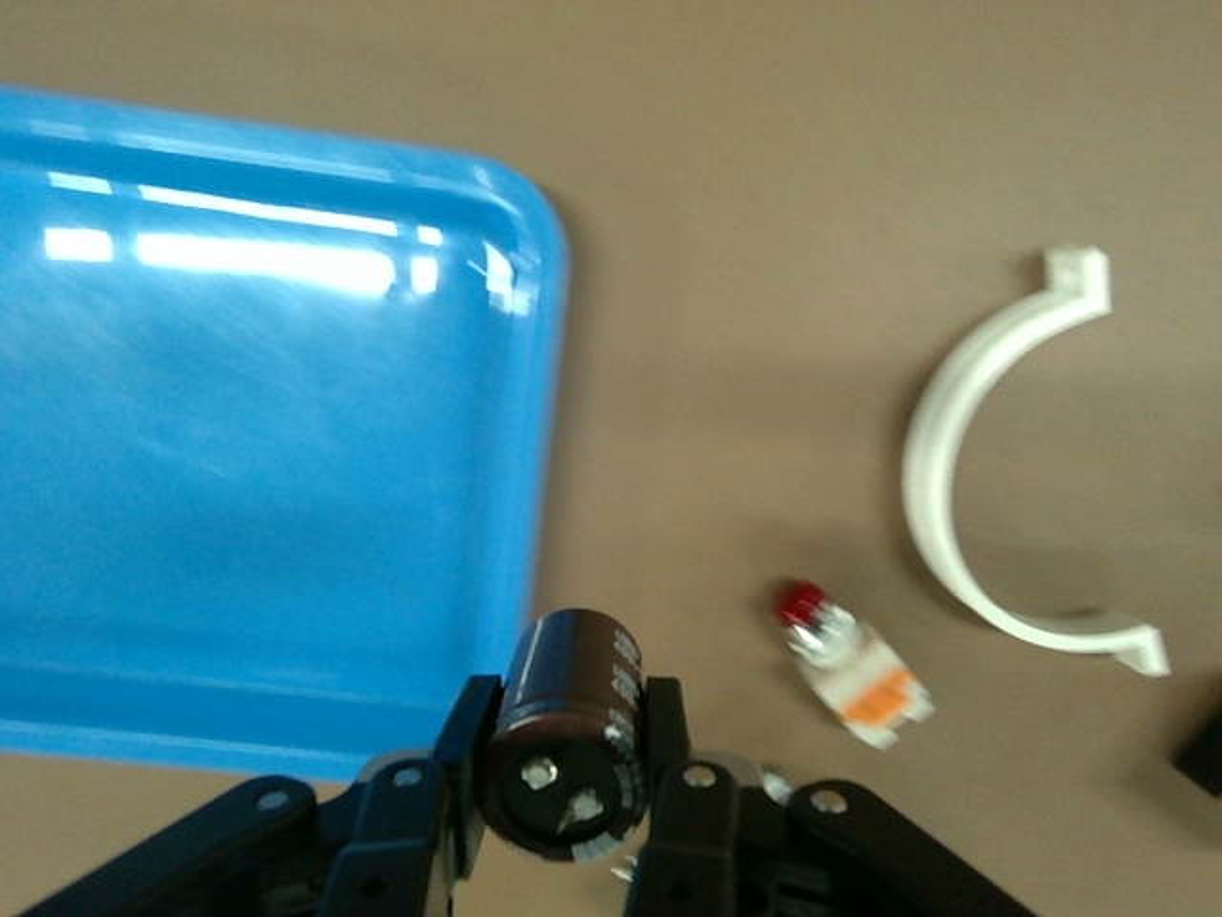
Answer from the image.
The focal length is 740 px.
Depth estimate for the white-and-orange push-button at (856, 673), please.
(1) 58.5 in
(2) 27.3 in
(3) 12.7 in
3
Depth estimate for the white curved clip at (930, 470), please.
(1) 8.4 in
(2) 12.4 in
2
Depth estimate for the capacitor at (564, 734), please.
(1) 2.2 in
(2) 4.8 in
2
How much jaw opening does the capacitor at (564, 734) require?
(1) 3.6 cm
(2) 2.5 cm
2
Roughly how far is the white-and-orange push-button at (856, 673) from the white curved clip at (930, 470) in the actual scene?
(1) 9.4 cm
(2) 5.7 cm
1
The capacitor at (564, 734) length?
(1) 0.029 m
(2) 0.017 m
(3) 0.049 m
3
